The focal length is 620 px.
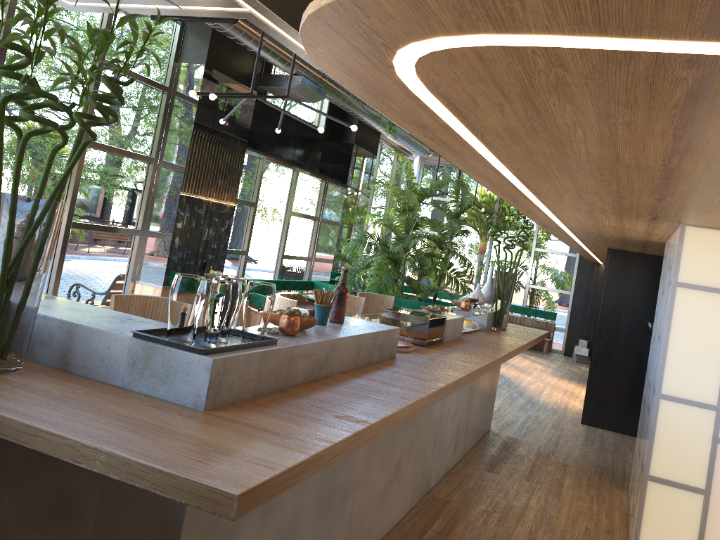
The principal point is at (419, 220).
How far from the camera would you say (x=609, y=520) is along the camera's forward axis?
14.2 feet

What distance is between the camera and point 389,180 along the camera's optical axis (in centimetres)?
1361

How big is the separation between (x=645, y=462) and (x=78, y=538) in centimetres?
291

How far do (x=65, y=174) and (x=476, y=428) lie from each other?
4454 mm

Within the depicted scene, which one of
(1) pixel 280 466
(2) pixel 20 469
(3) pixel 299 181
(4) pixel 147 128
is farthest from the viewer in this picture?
(3) pixel 299 181

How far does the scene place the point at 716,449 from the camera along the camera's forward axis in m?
3.48

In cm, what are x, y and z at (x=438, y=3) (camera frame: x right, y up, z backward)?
(3, 37, -108)

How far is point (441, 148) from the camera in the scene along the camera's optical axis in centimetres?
249

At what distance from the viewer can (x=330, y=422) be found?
188cm

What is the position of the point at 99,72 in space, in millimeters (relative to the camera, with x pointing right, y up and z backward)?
(-1042, 479, -2031)

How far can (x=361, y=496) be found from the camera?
3.08m

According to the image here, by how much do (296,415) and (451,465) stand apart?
3.26 m

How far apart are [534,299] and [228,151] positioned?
820 cm

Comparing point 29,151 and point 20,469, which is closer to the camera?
point 20,469

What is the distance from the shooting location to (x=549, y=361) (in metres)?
11.8

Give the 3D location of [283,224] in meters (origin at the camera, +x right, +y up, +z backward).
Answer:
(-2.13, -0.07, -9.79)

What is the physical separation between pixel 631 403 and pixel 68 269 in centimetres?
609

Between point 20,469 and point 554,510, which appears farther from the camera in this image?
point 554,510

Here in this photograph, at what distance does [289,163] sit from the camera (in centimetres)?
957

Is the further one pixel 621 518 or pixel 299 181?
pixel 299 181

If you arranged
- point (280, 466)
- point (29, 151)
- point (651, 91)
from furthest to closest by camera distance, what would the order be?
point (29, 151) → point (280, 466) → point (651, 91)

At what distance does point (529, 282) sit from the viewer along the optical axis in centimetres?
1369

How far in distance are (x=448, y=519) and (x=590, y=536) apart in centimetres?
93
